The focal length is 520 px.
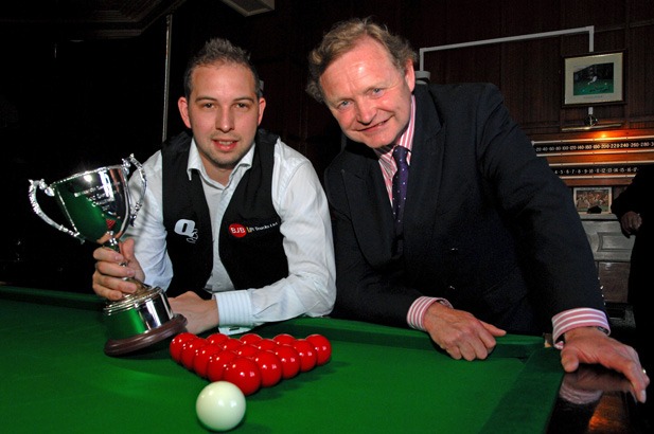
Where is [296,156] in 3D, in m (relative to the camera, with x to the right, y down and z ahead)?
(-0.12, -0.23, 1.98)

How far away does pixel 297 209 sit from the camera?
5.99ft

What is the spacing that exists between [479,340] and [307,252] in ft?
2.45

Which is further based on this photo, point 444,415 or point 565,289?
point 565,289

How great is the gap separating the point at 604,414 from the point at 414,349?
1.77ft

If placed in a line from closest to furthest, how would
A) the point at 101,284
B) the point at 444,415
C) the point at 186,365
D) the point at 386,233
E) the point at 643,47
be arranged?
the point at 444,415 < the point at 186,365 < the point at 101,284 < the point at 386,233 < the point at 643,47

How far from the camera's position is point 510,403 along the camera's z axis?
0.73 metres

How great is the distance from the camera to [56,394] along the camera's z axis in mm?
931

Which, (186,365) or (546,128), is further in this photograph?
(546,128)

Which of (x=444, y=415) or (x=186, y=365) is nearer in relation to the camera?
(x=444, y=415)

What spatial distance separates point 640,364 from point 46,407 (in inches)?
41.5

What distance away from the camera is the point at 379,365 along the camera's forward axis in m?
1.10

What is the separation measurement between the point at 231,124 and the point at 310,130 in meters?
4.50

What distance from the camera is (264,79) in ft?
20.2

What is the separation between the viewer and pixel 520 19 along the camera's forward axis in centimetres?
570

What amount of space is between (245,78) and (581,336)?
133 centimetres

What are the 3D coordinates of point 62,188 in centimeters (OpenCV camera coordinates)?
(-64, -7, 127)

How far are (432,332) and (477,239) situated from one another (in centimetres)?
52

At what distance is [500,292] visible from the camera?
1679 mm

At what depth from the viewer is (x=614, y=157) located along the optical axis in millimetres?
5168

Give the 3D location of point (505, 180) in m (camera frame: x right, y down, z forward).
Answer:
(0.50, -0.10, 1.48)

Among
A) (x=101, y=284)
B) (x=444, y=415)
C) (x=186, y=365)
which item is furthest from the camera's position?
(x=101, y=284)

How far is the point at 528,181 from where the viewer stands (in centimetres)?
141
